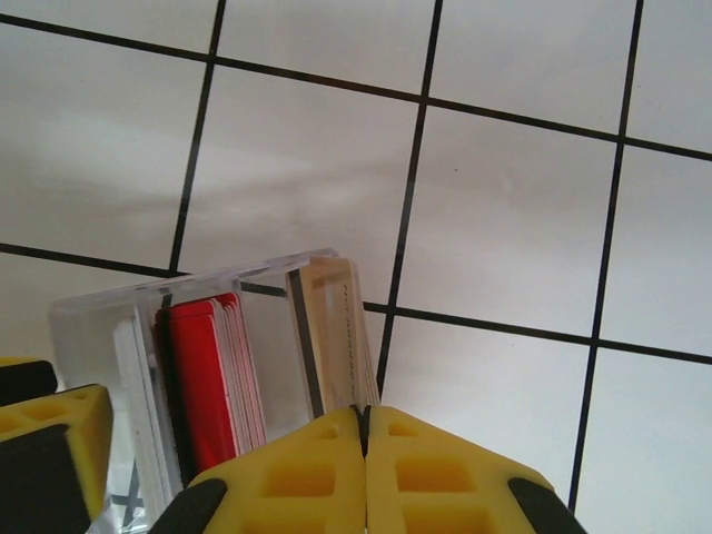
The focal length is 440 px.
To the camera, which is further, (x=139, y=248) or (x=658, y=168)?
(x=658, y=168)

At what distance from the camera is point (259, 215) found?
7.85 inches

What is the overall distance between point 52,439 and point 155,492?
0.041 meters

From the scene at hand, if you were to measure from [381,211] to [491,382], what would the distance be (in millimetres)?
95

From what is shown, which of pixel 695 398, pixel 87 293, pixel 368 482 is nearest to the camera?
pixel 368 482

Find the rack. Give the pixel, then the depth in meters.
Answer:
(101, 323), 0.192 meters

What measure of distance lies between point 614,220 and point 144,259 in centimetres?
22.2

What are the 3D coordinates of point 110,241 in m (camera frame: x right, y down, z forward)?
(-0.109, -0.013, 0.194)

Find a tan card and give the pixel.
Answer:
(335, 323)

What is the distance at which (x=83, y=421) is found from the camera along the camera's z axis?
0.405 feet

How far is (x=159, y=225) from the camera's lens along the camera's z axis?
7.70 inches

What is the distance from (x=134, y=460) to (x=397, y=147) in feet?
0.602

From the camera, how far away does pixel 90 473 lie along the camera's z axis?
4.86 inches

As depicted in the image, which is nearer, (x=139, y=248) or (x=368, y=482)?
(x=368, y=482)

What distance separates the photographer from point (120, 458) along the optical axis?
191mm

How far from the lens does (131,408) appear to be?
14.0 centimetres

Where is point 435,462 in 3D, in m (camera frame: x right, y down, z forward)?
(0.013, 0.030, 0.070)

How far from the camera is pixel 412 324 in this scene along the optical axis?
0.203 m

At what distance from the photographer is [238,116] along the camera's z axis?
20.0cm
